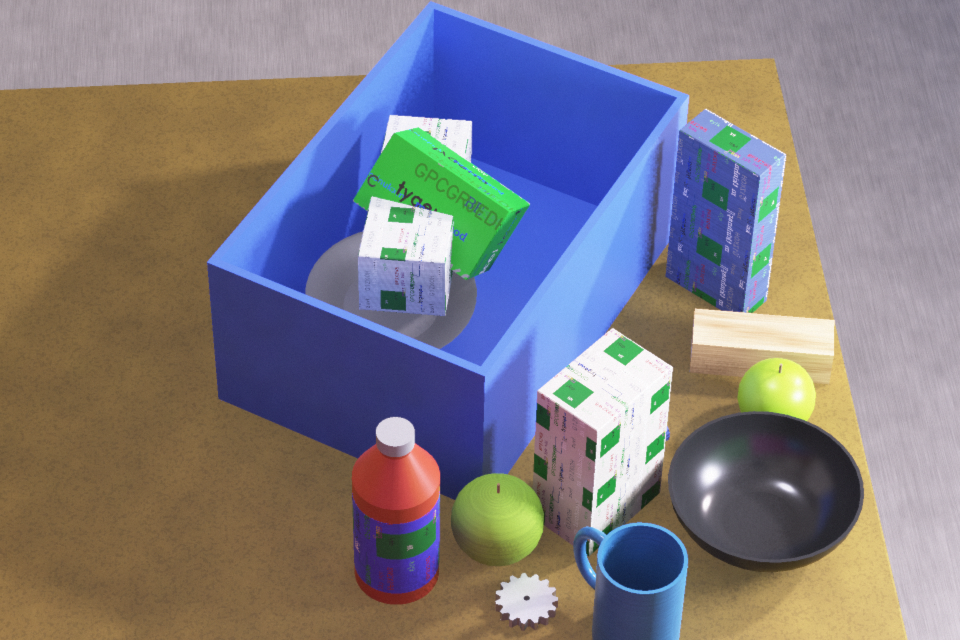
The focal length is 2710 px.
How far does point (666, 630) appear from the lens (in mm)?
2141

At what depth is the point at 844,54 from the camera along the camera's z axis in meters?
3.622

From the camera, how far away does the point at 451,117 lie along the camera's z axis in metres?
2.543

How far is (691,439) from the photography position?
7.445 feet

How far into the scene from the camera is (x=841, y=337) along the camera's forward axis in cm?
326.9

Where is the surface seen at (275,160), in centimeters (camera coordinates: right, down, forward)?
(-19.4, -15.1, 256.5)

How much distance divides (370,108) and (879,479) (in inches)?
38.37

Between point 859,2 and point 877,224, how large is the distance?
0.430 metres

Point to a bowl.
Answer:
(765, 490)

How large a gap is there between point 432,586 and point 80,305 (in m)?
0.449

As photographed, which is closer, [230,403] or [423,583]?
[423,583]

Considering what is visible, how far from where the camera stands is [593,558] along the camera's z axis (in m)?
2.244

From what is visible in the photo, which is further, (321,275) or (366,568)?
(321,275)

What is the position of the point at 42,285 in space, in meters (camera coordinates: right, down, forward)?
(-0.395, -0.031, 2.448)

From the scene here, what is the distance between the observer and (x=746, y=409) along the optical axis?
2.314m

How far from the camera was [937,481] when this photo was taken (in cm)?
311.7

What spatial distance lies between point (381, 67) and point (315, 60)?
120.8cm
